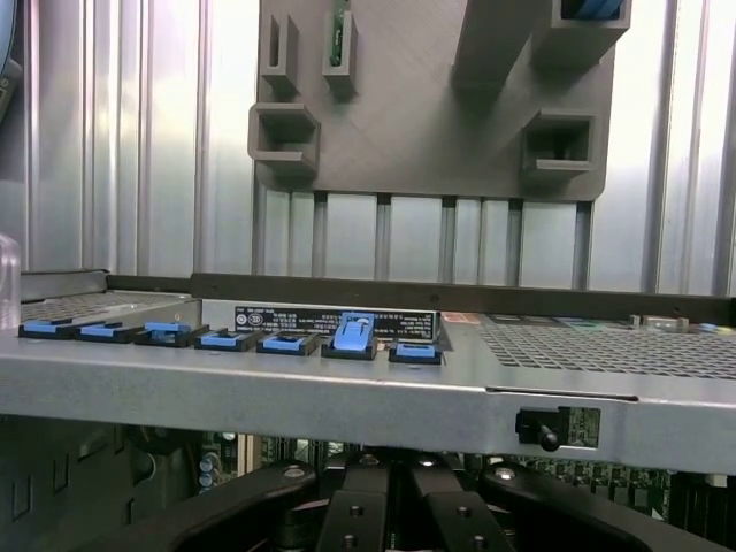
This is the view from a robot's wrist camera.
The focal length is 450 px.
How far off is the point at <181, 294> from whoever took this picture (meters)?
0.285
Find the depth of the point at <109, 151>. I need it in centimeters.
29.4
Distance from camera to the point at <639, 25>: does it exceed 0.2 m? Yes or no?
yes
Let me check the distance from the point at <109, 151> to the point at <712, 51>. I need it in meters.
0.372
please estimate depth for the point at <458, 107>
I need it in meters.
0.267
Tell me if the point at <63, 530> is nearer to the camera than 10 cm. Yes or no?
no
